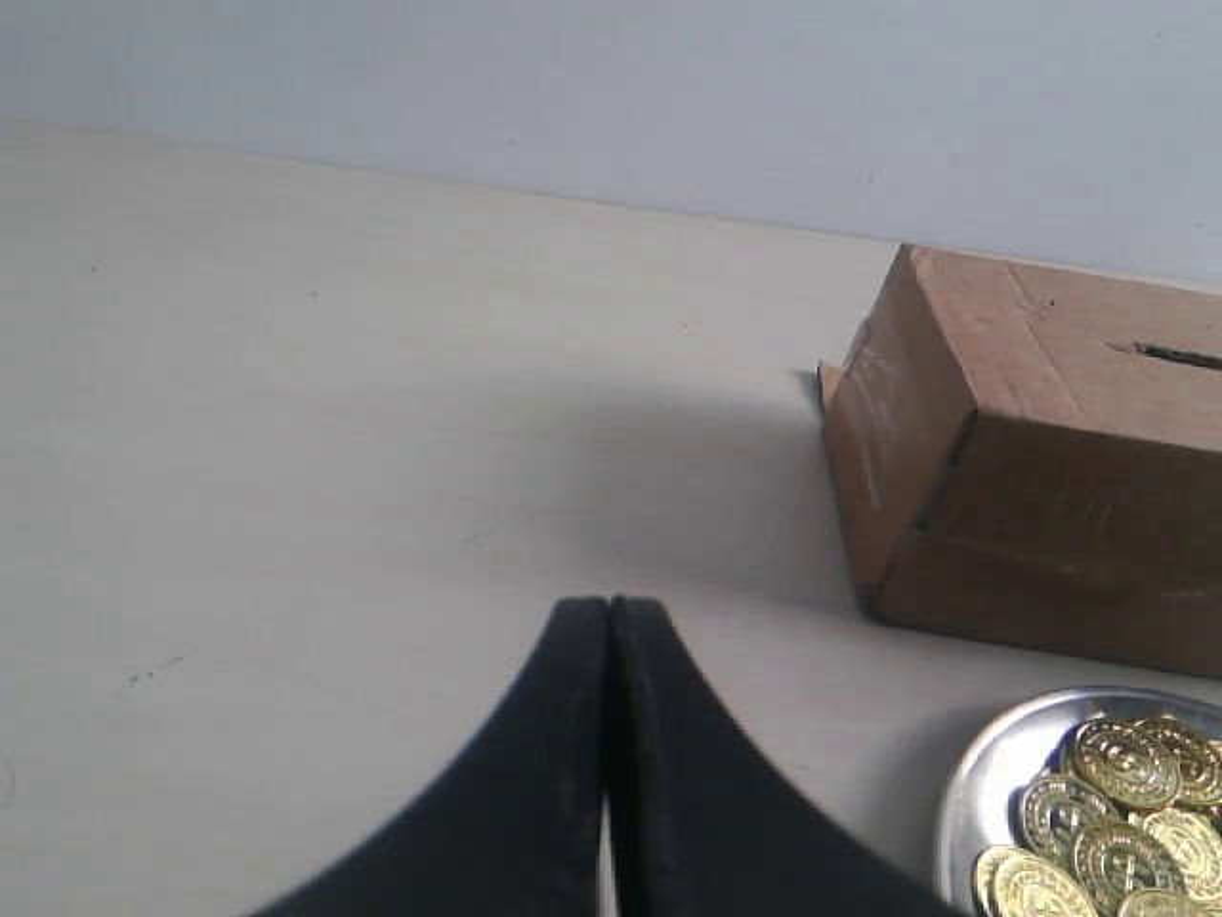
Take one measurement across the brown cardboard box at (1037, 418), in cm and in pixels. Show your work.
True size ≈ 16.4 cm
Edge pixels: (1002, 643), (1061, 271)
Size in the image = √((1061 - 1002)² + (643 - 271)²) = 377 px
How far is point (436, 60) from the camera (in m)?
0.618
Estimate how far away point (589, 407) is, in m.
0.467
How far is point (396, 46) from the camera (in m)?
0.613
